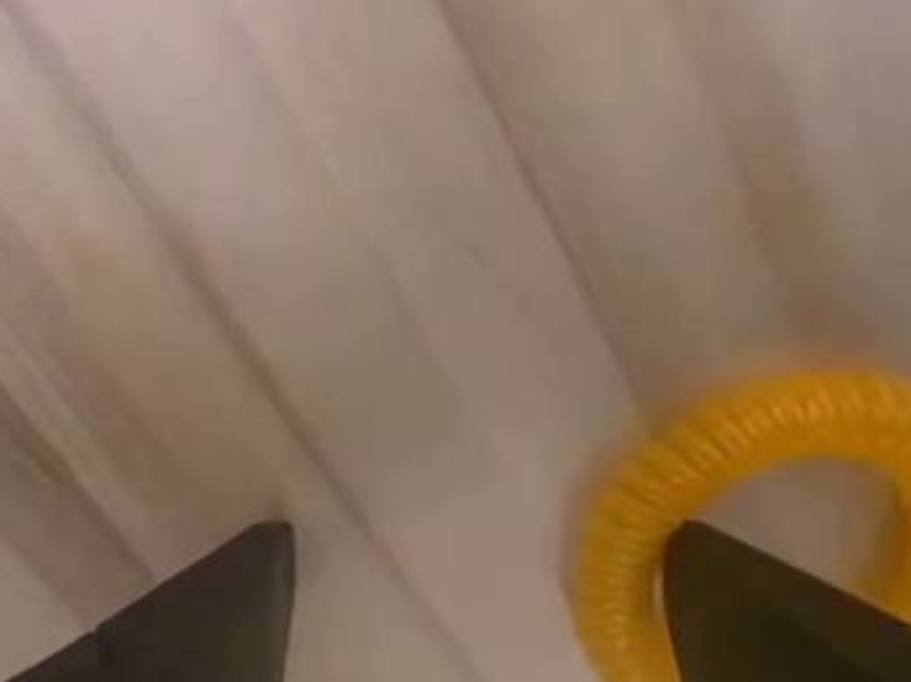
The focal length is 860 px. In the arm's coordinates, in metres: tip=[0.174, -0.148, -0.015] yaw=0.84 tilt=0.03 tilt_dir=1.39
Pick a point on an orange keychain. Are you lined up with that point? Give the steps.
Orange keychain: pixel (799, 541)
Spot straight below the gripper: (483, 550)
Error right in the picture ≈ 0.043 m
Error up in the picture ≈ 0.000 m
Picture right, in the arm's axes = (cos(yaw), sin(yaw)) = (cos(0.84), sin(0.84)) = (0.667, 0.745)
Picture up, in the arm's axes = (-sin(yaw), cos(yaw)) = (-0.745, 0.667)
Move = error right · picture right + error up · picture up = 0.043 · (0.667, 0.745) + 0.000 · (-0.745, 0.667) = (0.029, 0.032) m
New position = tip + move = (0.174, -0.148) + (0.029, 0.032) = (0.203, -0.116) m
Distance to move = √(0.029² + 0.032²) = 0.043 m
Lined up (within 0.02 m)? 0.043 ≥ 0.02, so no
